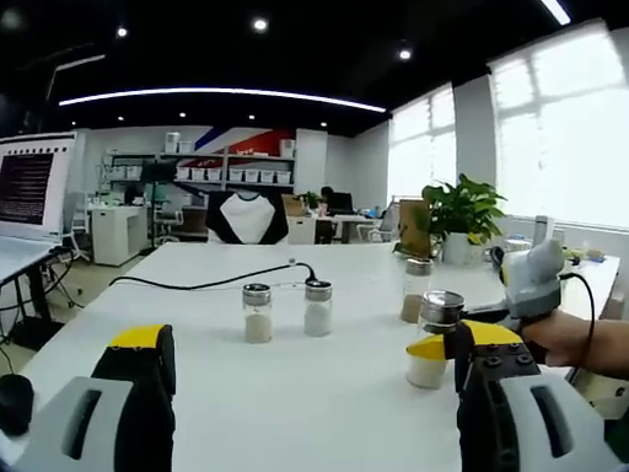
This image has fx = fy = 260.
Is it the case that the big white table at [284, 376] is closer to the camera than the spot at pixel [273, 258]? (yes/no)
yes
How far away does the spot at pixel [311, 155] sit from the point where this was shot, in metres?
5.27 m
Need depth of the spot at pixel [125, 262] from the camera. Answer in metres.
2.83 m
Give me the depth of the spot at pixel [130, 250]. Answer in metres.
3.02 m
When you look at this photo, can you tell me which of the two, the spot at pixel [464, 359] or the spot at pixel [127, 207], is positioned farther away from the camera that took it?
the spot at pixel [127, 207]
